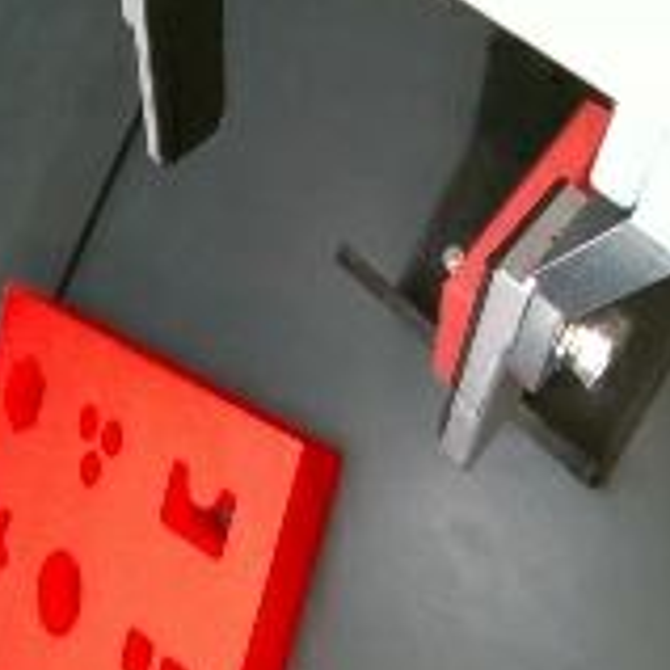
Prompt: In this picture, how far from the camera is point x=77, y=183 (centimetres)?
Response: 43.8

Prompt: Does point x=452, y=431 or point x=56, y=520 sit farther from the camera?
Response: point x=56, y=520

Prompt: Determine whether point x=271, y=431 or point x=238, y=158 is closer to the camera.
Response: point x=271, y=431

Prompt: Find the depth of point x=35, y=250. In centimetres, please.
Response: 43.9

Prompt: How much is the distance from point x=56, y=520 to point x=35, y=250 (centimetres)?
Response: 15.1

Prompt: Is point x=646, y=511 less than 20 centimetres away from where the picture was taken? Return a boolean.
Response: False

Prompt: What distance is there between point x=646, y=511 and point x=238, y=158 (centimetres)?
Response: 26.4

